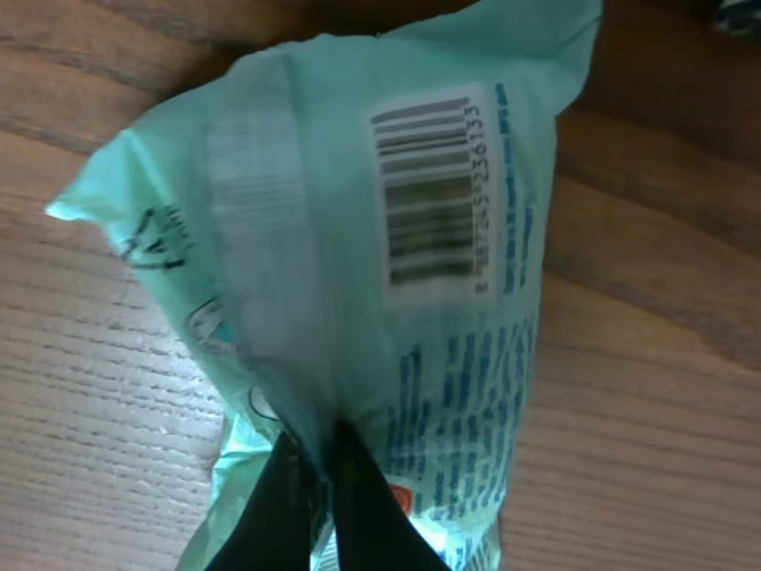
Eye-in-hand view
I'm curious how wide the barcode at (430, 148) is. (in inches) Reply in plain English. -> Looks like 0.6 in.
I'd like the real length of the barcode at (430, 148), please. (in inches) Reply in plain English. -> Estimated 1.1 in.
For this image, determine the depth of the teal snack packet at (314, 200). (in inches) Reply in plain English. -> Its depth is about 3.0 in.
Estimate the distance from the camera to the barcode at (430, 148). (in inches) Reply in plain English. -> 2.9 in from the camera.
